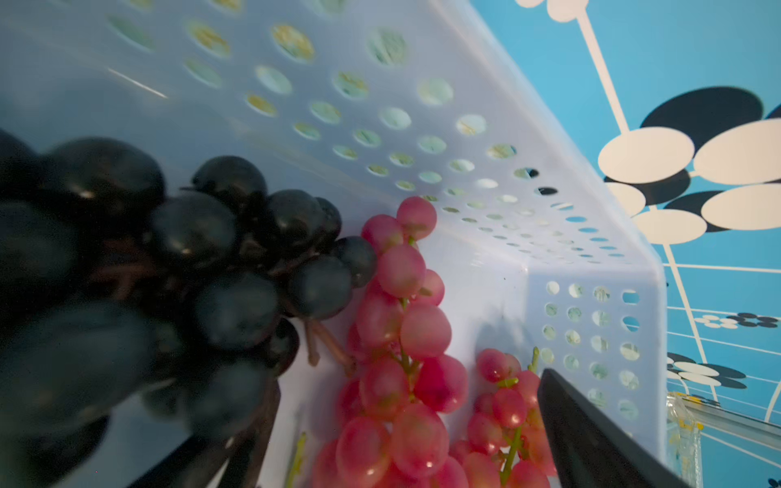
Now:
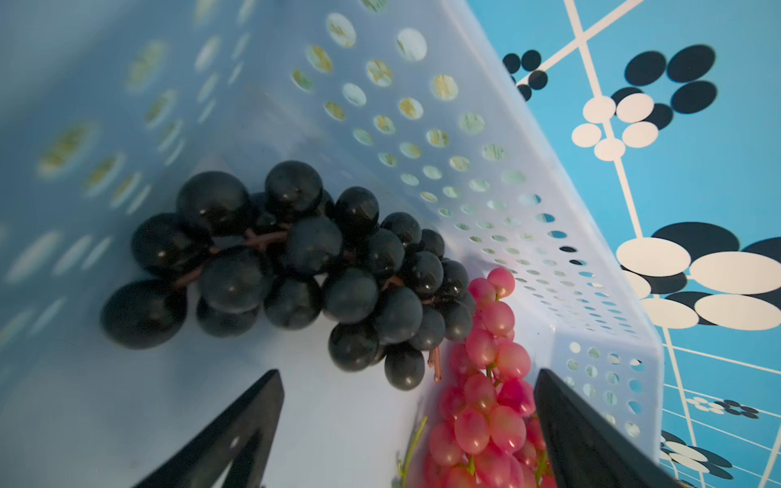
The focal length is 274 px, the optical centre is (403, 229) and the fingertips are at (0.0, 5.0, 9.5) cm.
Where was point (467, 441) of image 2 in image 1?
[352, 473]
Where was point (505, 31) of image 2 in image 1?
out of view
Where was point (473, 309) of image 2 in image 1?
[367, 263]
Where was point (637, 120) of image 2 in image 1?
out of view
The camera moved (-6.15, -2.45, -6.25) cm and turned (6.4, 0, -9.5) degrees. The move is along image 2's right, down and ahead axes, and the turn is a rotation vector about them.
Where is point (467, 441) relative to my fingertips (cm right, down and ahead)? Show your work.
Match in image 1: (352, 473)
Lens distortion: small
Corrected for the turn = (352, 473) rotated by (-6.4, 0, 9.5) degrees = (299, 520)
Parallax in x = 299 - 467 = -168 px
Pixels from centre = 299 - 403 = -104 px
Depth = (focal length × move right - pixels from centre × move ahead) / parallax = (274 × (-6.15) - (-104) × (-6.25)) / (-168) = (-1685.1 - 650) / (-168) = -2335.1 / (-168) = 13.9 cm
Right of the camera ≈ 3.2 cm
Down from the camera ≈ 10.1 cm
From the fingertips = (right, down, depth) - fingertips = (3.2, 10.1, 13.9) - (0.0, 5.0, 9.5) = (3.2, 5.1, 4.4) cm
Between the fingers? no
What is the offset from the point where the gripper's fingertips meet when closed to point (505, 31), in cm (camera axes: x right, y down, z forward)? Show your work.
Match in image 1: out of view, so can't triangulate
Depth ≈ 20.4 cm
Right of the camera ≈ 7.6 cm
Down from the camera ≈ -13.8 cm
From the fingertips = (right, down, depth) - fingertips = (7.6, -13.8, 20.4) - (0.0, 5.0, 9.5) = (7.6, -18.8, 10.9) cm
Between the fingers? no
